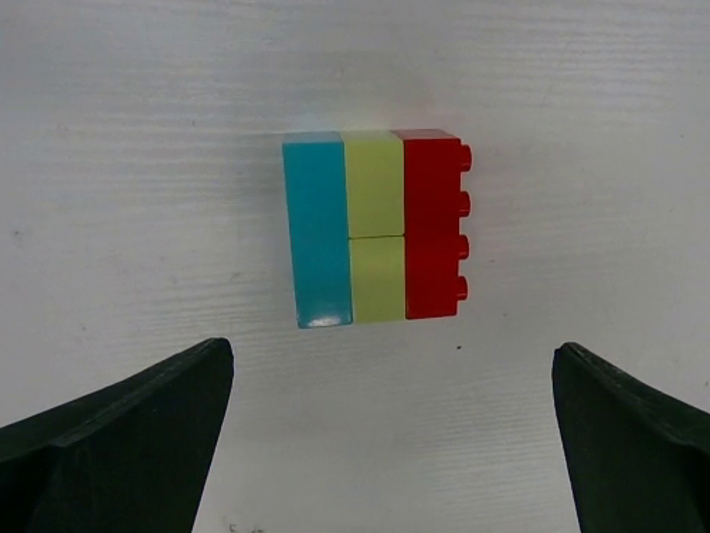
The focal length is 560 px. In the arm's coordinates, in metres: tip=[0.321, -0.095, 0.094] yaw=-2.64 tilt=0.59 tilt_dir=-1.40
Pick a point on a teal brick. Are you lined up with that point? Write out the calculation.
Teal brick: pixel (311, 153)
Where the gripper would land: (363, 296)
Offset right in the picture ≈ -0.016 m
Offset up in the picture ≈ 0.048 m
Picture right, in the arm's axes = (cos(yaw), sin(yaw)) = (cos(-2.64), sin(-2.64)) = (-0.877, -0.481)
Picture up, in the arm's axes = (-sin(yaw), cos(yaw)) = (0.481, -0.877)
Move = offset right × picture right + offset up × picture up = -0.016 × (-0.877, -0.481) + 0.048 × (0.481, -0.877) = (0.037, -0.034) m
Target = tip + move = (0.321, -0.095) + (0.037, -0.034) = (0.358, -0.129) m
Length of the move = √(0.037² + (-0.034)²) = 0.050 m
Lined up (within 0.02 m)? 0.050 ≥ 0.02, so no
